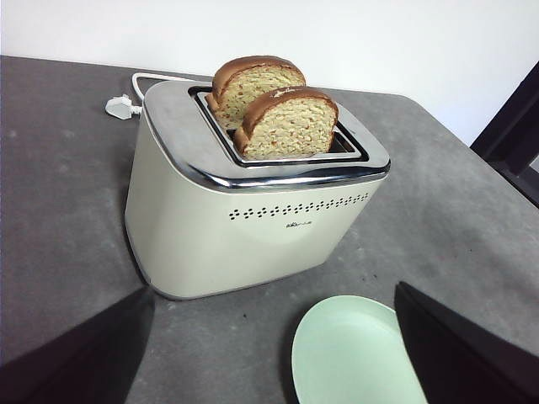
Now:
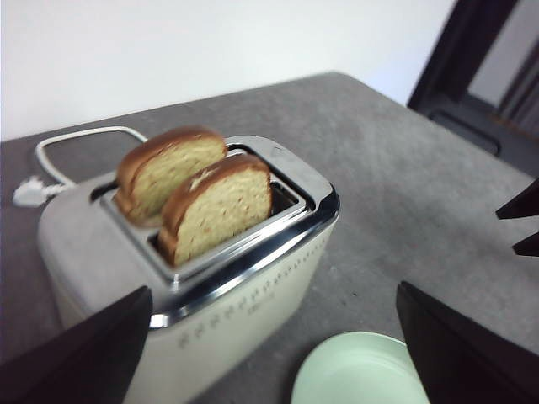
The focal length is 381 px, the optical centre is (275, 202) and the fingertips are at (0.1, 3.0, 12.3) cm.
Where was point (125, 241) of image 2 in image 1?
[210, 125]
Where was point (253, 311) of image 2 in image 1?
[291, 227]
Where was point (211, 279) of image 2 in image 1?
[269, 175]
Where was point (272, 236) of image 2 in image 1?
[325, 166]
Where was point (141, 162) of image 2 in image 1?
[238, 69]
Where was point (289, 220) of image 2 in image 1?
[343, 160]
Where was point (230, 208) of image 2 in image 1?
[296, 132]
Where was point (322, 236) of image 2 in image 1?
[367, 187]
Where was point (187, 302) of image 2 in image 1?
[246, 181]
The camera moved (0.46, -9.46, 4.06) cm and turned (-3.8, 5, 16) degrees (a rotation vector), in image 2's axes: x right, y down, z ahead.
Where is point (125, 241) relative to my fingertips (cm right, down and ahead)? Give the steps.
Same point in image 1: (210, 125)
Lens distortion: small
Corrected for the turn = (210, 125) rotated by (3.8, -5, -16) degrees = (151, 123)
Disparity in y = 123 − 241 = -118 px
Pixels from centre = 123 − 202 = -79 px
Depth = (focal length × move down − pixels from centre × move ahead) / disparity = (381 × (-9.46) − (-79) × 4.06) / (-118) = (-3604.26 − (-320.74)) / (-118) = -3283.52 / (-118) = 27.8 cm
Right of the camera = (x − centre x) × depth / focal length = (125 − 275) × 27.8 / 381 = -10.9 cm
Down from the camera = (y − centre y) × depth / focal length = (241 − 202) × 27.8 / 381 = 2.8 cm
From the fingertips = (right, down, depth) − fingertips = (-10.9, 2.8, 27.8) − (0.1, 3.0, 12.3) = (-11.0, -0.2, 15.5) cm
Between the fingers? no
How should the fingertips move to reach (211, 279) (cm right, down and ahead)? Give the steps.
Same point in image 1: (269, 175)
Lens distortion: small
Corrected for the turn = (269, 175) rotated by (3.8, -5, -16) degrees = (225, 157)
Disparity in y = 157 − 279 = -122 px
Pixels from centre = 157 − 202 = -45 px
Depth = (focal length × move down − pixels from centre × move ahead) / disparity = (381 × (-9.46) − (-45) × 4.06) / (-122) = (-3604.26 − (-182.7)) / (-122) = -3421.56 / (-122) = 28.0 cm
Right of the camera = (x − centre x) × depth / focal length = (211 − 275) × 28.0 / 381 = -4.7 cm
Down from the camera = (y − centre y) × depth / focal length = (279 − 202) × 28.0 / 381 = 5.7 cm
From the fingertips = (right, down, depth) − fingertips = (-4.7, 5.7, 28.0) − (0.1, 3.0, 12.3) = (-4.8, 2.7, 15.7) cm
Between the fingers? no
